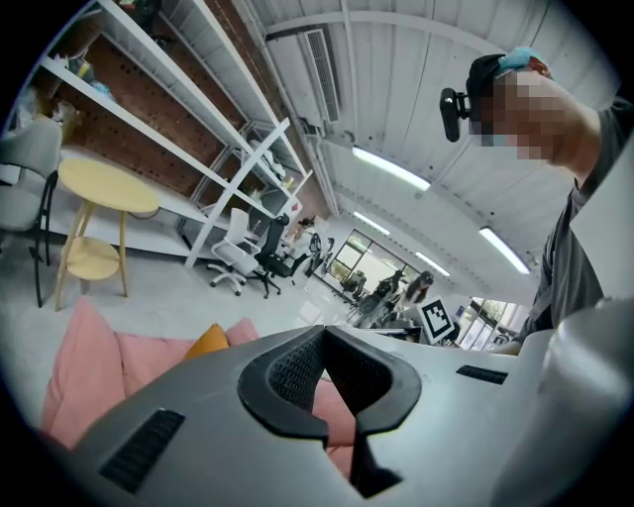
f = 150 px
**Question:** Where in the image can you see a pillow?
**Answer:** (x=209, y=342)

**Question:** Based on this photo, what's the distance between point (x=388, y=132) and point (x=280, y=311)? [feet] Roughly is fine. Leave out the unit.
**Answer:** 10

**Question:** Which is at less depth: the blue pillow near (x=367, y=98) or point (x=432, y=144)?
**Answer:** Not in view

